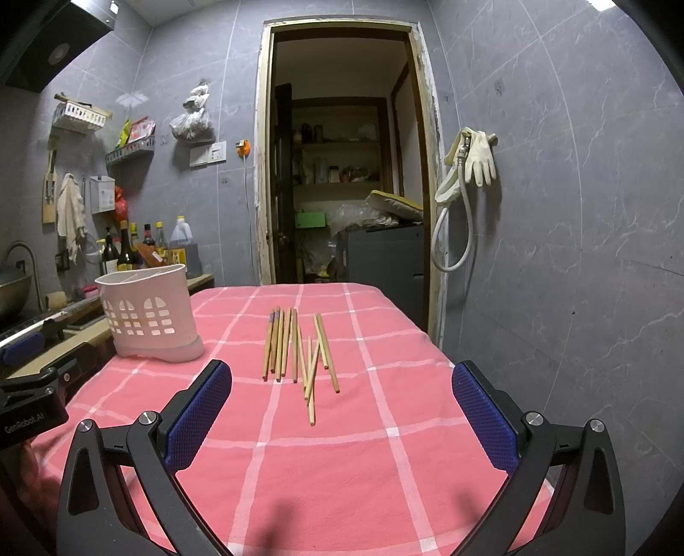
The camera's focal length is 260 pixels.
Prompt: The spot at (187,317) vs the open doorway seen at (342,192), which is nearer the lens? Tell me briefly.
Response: Looks like the spot at (187,317).

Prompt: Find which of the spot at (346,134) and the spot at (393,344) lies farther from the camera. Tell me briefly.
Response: The spot at (346,134) is further.

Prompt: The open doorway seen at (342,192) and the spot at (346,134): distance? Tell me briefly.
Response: Roughly 54.6 cm.

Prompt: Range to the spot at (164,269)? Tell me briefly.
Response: That's 33.7 cm.

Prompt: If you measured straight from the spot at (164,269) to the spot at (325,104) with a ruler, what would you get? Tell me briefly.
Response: I'd say 229.8 cm.

